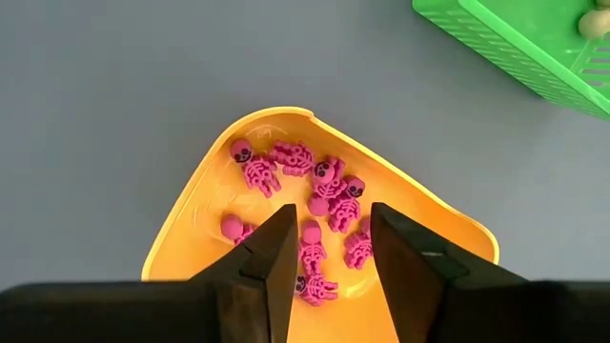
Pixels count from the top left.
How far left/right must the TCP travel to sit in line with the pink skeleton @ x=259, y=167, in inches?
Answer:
Just about 1.3 in to the left.
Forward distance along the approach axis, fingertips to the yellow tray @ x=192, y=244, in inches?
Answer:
Approximately 1.6 in.
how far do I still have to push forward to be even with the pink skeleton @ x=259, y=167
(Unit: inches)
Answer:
Looks like 2.2 in.
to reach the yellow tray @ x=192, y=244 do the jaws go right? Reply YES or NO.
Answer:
NO
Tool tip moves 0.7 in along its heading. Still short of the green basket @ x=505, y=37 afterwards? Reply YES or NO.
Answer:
YES
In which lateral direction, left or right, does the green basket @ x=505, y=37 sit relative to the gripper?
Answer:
Right for the green basket @ x=505, y=37.
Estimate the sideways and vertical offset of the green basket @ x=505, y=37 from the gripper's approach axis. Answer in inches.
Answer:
It's 2.7 in to the right and 2.5 in up.
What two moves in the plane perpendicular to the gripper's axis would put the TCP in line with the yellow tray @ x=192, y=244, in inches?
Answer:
The in-plane displacement from the gripper axis to the yellow tray @ x=192, y=244 amounts to 2.7 in to the left and 1.4 in down.
